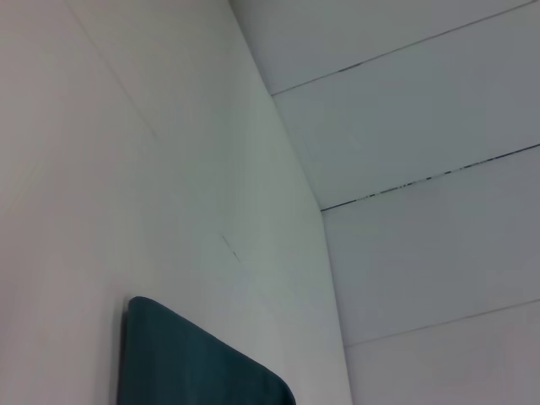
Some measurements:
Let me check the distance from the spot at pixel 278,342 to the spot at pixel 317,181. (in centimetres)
about 67.8 cm
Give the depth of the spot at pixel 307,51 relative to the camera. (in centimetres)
about 100.8 cm
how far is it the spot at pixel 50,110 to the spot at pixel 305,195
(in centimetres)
about 87.5 cm
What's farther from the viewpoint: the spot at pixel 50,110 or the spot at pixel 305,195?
the spot at pixel 305,195
